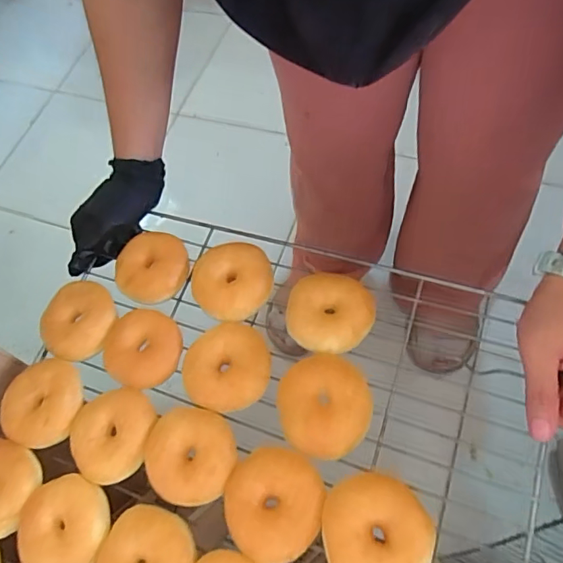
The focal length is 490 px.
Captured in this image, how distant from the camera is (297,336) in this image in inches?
15.35

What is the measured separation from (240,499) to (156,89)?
350 mm

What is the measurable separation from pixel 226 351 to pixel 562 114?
0.38 metres

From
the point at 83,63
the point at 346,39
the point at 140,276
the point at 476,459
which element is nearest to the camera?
the point at 346,39

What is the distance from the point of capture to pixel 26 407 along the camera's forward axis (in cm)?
38.1

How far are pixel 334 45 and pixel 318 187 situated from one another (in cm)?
39.8

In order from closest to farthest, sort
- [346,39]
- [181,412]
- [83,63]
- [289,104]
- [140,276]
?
[346,39] < [181,412] < [140,276] < [289,104] < [83,63]

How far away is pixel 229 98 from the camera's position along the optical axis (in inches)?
47.27

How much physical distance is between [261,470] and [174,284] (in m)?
0.17

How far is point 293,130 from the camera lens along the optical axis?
0.58 m

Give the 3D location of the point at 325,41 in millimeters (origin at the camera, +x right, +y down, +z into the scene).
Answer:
(22, -126, 261)

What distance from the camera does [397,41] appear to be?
258mm

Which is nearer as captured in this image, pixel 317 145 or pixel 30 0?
pixel 317 145

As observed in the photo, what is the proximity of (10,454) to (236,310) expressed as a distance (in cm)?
21.1

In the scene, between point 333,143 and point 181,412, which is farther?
point 333,143

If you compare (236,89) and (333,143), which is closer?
(333,143)

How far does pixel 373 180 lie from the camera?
2.286ft

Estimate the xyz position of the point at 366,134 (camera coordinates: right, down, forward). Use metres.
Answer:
(0.098, -0.177, 0.601)

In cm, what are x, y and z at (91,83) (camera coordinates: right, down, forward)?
(-55.5, -57.5, 137.3)

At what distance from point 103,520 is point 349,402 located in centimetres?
19.9

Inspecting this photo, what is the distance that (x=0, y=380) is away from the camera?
43.0 cm

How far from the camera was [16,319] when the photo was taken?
1.16 metres

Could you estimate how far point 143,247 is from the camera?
43.3 centimetres
